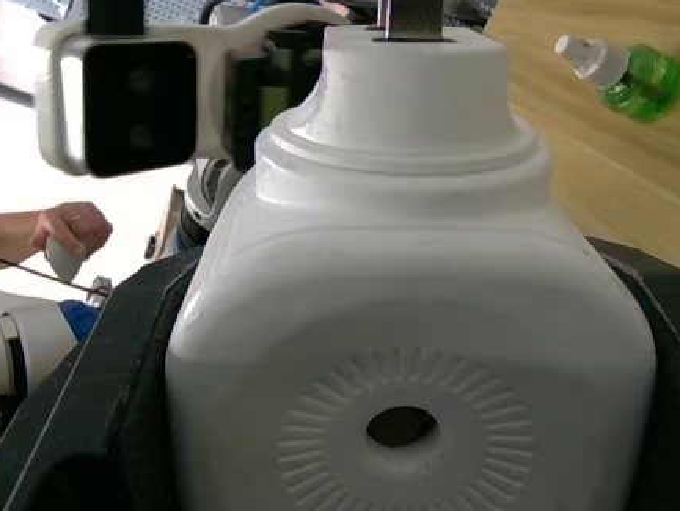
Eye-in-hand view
**Question:** Where is the green bottle located with respect to the camera? Answer as x, y, z in inches, with axes x right, y down, z forward.
**Answer:** (7.3, -2.7, 14.5)

